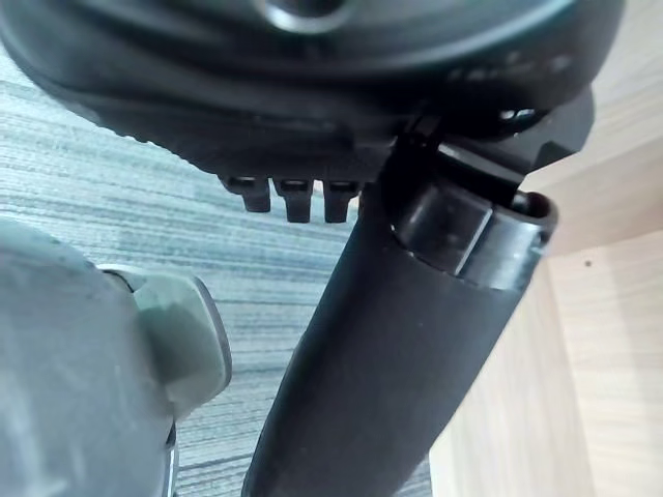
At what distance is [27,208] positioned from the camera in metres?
0.329

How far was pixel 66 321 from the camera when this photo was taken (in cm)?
7.9

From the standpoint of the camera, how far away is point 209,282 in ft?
1.325

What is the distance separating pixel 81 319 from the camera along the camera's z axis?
83 mm

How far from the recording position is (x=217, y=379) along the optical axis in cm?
10.9

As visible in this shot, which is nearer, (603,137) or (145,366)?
(145,366)

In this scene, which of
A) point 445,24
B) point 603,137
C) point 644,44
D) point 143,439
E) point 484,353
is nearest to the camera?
point 445,24

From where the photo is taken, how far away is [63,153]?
35.8 centimetres

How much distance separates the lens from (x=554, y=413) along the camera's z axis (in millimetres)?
585

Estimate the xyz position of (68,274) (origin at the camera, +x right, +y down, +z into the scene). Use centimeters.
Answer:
(-7.4, 0.3, 8.4)

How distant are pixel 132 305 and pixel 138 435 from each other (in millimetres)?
38

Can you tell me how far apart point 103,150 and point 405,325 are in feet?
1.537

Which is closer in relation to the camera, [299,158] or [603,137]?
[299,158]

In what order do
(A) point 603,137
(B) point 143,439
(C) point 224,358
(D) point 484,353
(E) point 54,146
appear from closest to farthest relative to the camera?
(D) point 484,353 < (B) point 143,439 < (C) point 224,358 < (A) point 603,137 < (E) point 54,146

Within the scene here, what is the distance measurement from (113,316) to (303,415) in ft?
0.223

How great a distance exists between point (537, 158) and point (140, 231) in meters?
0.427

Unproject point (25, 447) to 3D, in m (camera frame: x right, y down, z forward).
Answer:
(-0.071, 0.041, 0.067)

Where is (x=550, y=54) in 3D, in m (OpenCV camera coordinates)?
(0.026, -0.026, 0.039)

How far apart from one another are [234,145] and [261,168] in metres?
0.015

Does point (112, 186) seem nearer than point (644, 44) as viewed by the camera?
No

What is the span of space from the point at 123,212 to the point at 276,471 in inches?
16.04

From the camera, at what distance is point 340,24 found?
35 mm

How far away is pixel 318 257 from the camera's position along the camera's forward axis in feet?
1.615
